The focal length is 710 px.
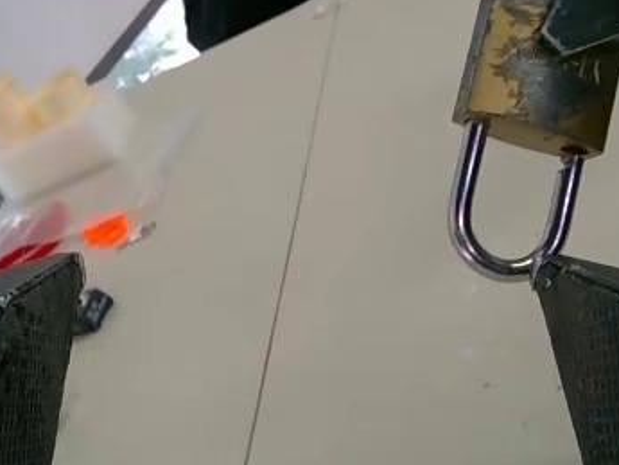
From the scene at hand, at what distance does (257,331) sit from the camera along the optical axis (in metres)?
0.348

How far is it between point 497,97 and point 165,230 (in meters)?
0.383

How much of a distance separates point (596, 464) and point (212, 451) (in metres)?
0.233

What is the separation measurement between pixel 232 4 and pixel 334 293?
2.113 ft

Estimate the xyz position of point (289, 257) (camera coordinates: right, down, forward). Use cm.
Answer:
(-1.1, 1.3, 38.2)

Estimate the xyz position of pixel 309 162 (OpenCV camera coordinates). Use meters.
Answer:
(-0.001, -0.045, 0.455)

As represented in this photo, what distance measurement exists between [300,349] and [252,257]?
9.0cm

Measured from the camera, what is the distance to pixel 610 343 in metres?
0.086

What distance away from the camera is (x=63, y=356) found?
9.1 centimetres

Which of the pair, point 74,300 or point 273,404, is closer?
point 74,300

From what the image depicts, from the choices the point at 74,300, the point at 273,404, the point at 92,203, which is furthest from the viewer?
the point at 92,203

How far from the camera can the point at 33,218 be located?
2.063 feet

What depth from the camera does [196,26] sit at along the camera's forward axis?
0.958 meters

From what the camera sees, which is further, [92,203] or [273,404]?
[92,203]

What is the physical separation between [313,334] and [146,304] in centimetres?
13.6

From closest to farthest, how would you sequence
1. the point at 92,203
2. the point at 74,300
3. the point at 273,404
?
the point at 74,300 < the point at 273,404 < the point at 92,203

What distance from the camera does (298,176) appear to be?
0.446m

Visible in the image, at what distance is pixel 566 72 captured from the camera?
115mm

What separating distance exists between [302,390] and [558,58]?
215mm

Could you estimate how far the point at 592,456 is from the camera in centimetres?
8.9

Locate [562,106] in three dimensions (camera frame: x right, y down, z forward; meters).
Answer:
(0.040, -0.020, 0.115)

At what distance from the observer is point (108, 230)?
0.525 m
